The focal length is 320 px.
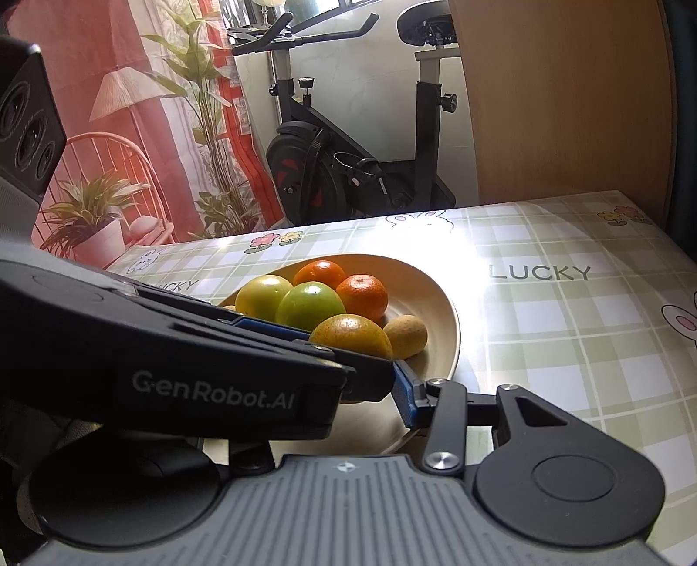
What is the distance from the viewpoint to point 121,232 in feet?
2.079

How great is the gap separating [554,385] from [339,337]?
4.87 inches

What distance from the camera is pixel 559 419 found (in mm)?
64

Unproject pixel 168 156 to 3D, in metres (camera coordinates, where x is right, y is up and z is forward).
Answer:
(-0.475, 0.349, 0.728)

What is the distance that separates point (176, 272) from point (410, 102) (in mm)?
1034

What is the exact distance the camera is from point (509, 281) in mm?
227

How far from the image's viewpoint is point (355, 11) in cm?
87.8

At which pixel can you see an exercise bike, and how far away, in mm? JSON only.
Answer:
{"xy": [348, 165], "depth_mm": 783}

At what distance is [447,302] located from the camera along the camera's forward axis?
0.188 m

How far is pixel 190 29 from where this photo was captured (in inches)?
26.89

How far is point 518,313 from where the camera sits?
19.8cm

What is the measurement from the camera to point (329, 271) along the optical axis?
235mm

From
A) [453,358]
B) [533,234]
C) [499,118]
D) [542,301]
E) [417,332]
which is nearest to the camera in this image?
[453,358]

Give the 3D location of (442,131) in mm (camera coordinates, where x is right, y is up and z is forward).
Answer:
(338, 545, 1012)

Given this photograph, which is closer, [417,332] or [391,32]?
[417,332]

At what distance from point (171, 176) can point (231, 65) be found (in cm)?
48.7

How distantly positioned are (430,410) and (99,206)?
2.644 ft

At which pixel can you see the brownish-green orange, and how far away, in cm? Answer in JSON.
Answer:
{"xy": [350, 333], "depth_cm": 13.0}

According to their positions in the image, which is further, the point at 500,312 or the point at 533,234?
the point at 533,234
